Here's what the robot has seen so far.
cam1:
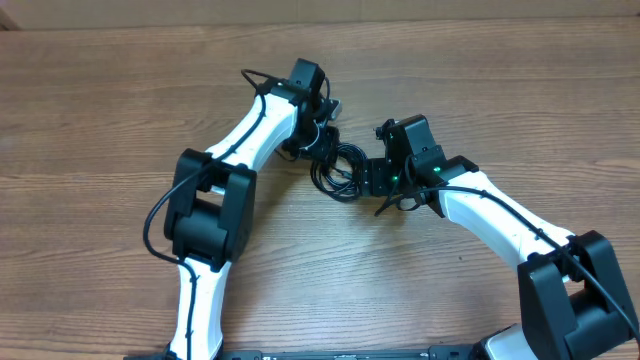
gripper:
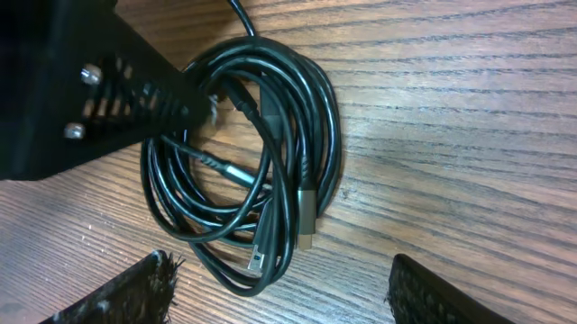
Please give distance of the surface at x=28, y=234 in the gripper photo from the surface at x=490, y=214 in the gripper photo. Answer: Roughly 31.3 centimetres.
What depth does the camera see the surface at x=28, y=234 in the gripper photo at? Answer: The camera is 22.9 centimetres from the surface at x=28, y=234 in the gripper photo.
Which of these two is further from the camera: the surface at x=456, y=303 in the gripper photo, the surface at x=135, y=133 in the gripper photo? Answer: It's the surface at x=135, y=133 in the gripper photo.
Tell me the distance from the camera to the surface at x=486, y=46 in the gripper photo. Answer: It's roughly 13.0 centimetres from the lens.
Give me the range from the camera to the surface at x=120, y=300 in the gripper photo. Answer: Roughly 6.4 centimetres from the viewpoint.
